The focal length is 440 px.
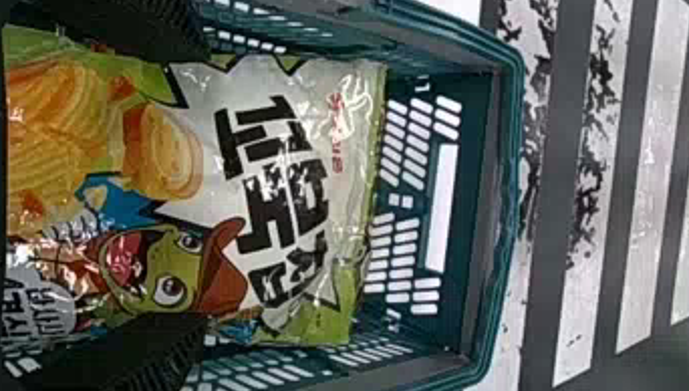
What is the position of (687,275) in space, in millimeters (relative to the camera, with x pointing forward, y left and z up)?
(3240, -2695, -627)

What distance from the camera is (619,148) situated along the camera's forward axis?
231.1cm

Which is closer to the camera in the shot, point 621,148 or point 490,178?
point 490,178

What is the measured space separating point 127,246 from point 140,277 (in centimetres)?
1.5

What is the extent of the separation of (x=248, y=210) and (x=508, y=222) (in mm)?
144

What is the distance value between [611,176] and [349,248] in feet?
8.236

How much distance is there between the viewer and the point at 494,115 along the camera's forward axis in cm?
25.9

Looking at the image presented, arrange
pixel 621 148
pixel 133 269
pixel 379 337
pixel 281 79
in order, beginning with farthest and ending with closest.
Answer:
pixel 621 148
pixel 379 337
pixel 281 79
pixel 133 269

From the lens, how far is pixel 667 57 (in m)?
2.548

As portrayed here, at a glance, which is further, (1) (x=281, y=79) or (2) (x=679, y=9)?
(2) (x=679, y=9)

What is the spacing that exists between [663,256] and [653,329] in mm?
518

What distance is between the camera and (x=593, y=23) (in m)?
2.001

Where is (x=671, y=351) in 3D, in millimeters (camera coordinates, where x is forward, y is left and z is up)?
(3202, -2524, -1208)

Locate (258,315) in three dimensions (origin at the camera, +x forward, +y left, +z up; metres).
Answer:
(0.230, 0.044, -0.062)

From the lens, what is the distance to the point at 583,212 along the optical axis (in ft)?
7.076

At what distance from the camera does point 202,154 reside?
0.205m

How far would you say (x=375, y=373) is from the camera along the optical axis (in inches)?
9.43

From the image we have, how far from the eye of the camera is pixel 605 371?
253.5 cm

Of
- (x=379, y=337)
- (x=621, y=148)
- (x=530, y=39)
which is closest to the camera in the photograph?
(x=379, y=337)

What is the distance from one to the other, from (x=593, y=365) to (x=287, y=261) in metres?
2.810

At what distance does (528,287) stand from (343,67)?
6.409 ft

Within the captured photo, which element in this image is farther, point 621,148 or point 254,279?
point 621,148

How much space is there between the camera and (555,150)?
1.935 metres
